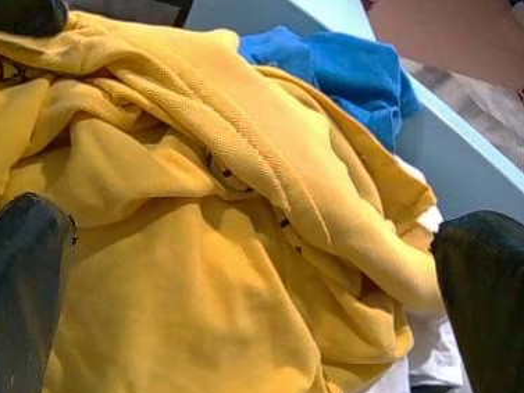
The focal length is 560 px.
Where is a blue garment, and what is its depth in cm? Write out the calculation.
Position in the image: (357, 70)
Opposite edges: (278, 27), (413, 113)
Size in the image = sqrt((413 - 278)**2 + (113 - 27)**2) = 160 px
Real size ~ 11.7 cm
Depth = focal length * real size / size in the image = 560 * 11.7 / 160 = 41.0 cm
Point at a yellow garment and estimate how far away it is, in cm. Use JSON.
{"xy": [252, 257], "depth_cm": 22.5}
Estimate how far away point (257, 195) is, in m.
0.231
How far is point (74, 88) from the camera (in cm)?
20.9
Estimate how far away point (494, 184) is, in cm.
41.6
